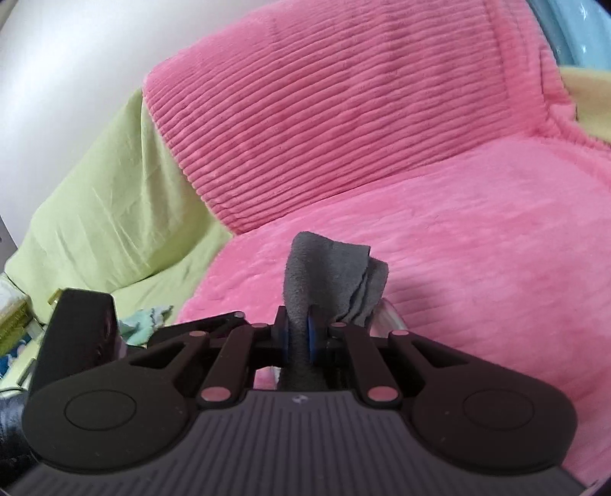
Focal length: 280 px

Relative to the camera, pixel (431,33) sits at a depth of 33.6 centimetres.
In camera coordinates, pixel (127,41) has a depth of 52.1 centimetres.
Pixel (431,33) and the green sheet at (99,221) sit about 89.7 centimetres from each other.
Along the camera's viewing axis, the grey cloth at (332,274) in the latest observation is 15.8 centimetres out.
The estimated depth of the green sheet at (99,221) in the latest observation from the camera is 65.6 centimetres.
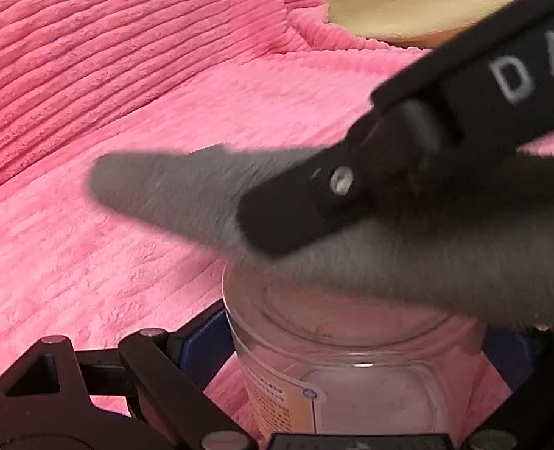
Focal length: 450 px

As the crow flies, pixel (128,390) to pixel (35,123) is 44.1 centimetres.
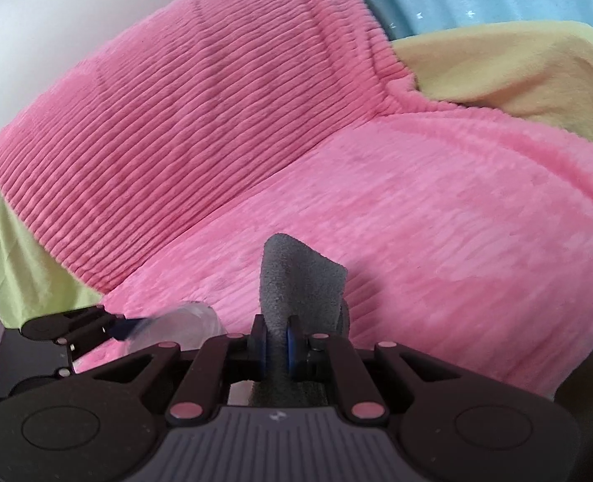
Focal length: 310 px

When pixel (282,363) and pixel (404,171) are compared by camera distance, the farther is pixel (404,171).
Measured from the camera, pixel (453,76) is 36.9 centimetres away.
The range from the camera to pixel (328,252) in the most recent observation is 32.3 centimetres.
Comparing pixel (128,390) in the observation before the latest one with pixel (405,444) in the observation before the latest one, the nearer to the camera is pixel (405,444) in the observation before the latest one.
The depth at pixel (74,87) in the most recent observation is 41.2 centimetres.
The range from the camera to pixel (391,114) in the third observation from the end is 42.9 centimetres.
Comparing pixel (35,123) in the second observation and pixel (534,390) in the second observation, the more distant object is pixel (35,123) in the second observation.
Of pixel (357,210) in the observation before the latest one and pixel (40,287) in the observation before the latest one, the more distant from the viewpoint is pixel (40,287) in the observation before the latest one.
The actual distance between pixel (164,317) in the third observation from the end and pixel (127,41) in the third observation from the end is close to 75.2 centimetres.
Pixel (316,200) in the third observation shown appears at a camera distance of 41.9 centimetres.
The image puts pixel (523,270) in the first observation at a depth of 20.7 centimetres.
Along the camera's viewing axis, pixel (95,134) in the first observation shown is 64.3 centimetres out.
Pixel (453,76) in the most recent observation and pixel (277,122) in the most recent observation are 30.6 centimetres apart.
